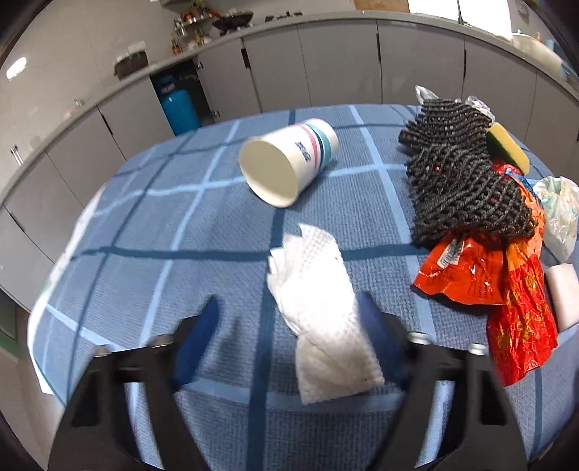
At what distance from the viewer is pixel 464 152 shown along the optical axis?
0.140 meters

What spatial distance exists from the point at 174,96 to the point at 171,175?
1.531 metres

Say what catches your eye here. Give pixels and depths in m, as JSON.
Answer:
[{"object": "tissue", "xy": [322, 319], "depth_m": 0.125}, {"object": "cup", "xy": [285, 163], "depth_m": 0.172}]

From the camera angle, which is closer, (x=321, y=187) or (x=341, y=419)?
(x=341, y=419)

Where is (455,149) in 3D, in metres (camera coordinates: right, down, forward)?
(0.149, -0.078, 0.146)

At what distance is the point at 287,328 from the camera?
0.134 m

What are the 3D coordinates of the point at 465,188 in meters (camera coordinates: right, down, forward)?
(0.139, -0.039, 0.130)

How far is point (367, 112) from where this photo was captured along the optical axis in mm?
309

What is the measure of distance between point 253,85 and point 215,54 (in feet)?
1.281

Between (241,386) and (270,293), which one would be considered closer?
(241,386)

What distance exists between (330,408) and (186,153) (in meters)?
0.391

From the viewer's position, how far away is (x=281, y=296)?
0.140m

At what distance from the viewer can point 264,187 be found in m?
0.210

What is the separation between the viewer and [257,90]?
1252 millimetres

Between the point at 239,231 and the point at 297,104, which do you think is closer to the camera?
the point at 239,231

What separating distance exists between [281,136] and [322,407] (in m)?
0.197

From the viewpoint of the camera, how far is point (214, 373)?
0.394 feet

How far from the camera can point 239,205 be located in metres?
0.218
